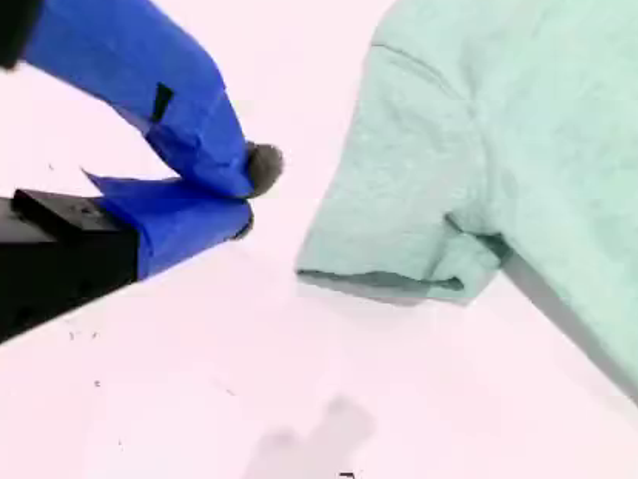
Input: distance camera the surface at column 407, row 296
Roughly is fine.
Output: about 19cm
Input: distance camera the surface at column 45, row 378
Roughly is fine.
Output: about 27cm
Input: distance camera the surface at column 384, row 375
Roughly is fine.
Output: about 19cm
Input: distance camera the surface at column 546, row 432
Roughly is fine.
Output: about 16cm
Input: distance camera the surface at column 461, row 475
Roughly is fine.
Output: about 17cm
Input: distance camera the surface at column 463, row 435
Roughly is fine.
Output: about 17cm
